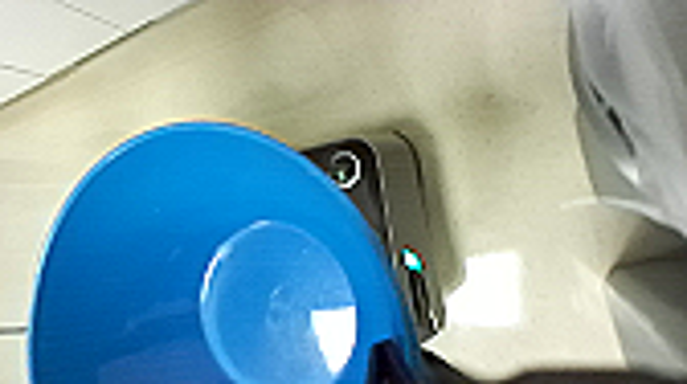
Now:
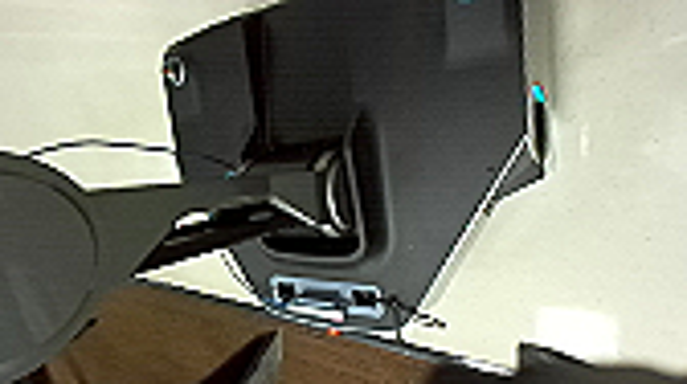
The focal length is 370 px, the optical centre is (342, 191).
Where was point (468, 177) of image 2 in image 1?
hidden
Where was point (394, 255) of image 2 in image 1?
out of view
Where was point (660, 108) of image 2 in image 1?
[536, 267]
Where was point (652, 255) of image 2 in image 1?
out of view
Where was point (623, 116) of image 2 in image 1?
[509, 273]
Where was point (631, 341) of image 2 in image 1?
out of view
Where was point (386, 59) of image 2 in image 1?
hidden
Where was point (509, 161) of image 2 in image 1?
hidden
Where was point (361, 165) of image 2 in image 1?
hidden
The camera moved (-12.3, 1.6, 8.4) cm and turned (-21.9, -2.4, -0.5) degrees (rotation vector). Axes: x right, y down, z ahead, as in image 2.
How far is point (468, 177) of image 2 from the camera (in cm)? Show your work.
Match in image 1: hidden, so can't triangulate
Depth by eye ≈ 46.9 cm
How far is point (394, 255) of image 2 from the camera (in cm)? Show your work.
Match in image 1: out of view, so can't triangulate
Depth by eye ≈ 53.3 cm
